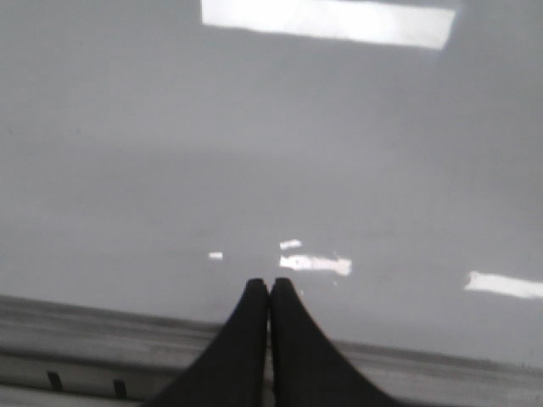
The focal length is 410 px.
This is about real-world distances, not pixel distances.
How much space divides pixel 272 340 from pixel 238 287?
0.064 metres

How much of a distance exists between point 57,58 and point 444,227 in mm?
159

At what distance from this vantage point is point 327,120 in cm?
15.9

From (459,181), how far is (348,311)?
65 mm

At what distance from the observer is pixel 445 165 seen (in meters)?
0.159

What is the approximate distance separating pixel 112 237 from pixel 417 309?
0.117m

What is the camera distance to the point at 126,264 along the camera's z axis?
154 mm

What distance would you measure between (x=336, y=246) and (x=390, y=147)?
43 mm

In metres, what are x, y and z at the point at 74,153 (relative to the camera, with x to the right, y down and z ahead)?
(-0.075, -0.015, 0.156)

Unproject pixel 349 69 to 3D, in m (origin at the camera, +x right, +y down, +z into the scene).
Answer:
(0.029, -0.048, 0.160)

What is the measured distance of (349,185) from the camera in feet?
0.518

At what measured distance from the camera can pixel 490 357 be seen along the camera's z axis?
0.156 metres

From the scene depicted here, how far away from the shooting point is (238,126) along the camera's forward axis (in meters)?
0.158

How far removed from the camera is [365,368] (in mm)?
152

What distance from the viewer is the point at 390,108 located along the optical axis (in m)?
0.160

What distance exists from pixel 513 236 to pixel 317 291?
0.077 m

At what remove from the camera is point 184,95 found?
158 millimetres

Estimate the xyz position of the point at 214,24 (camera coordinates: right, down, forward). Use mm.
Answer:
(-23, -65, 160)
